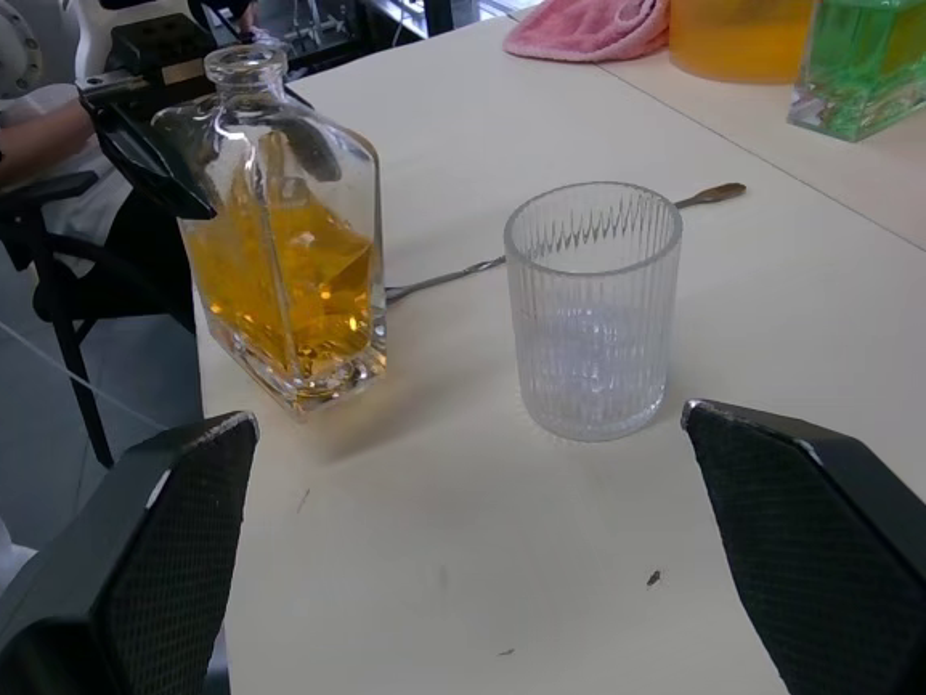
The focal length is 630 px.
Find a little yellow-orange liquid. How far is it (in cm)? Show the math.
Position in the image: (281, 281)
Edges: (222, 211), (365, 347)
Size in pixels = √((365 − 222)² + (347 − 211)²) = 197 px
Physical size ≈ 8.6 cm
Depth = focal length × physical size / size in pixels = 630 × 8.6 / 197 = 27.5 cm
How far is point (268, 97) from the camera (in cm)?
24.4
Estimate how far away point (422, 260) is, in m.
0.40
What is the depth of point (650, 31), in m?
0.55
